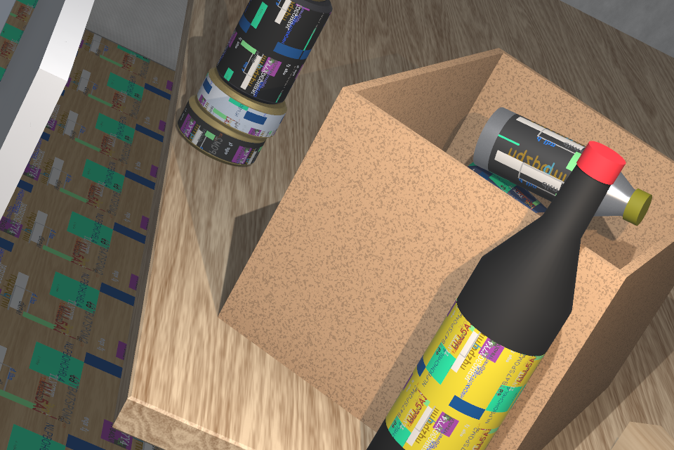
estimated 3D distance, the bottle located at (547, 163) to the can located at (239, 109) (metres):
0.32
the spot at (448, 419) ↔ the spot at (527, 354) distance (metres):
0.08
dist the spot at (258, 15) to the spot at (1, 299) (metres):
1.59
the bottle located at (547, 163) distance to camera (metres):
1.60
the can located at (239, 109) depth estimate (metres):
1.75
which farther the spot at (448, 419) or the spot at (1, 299):
spot at (1, 299)
depth gap the spot at (512, 171) vs the spot at (527, 354) (metres):
0.30
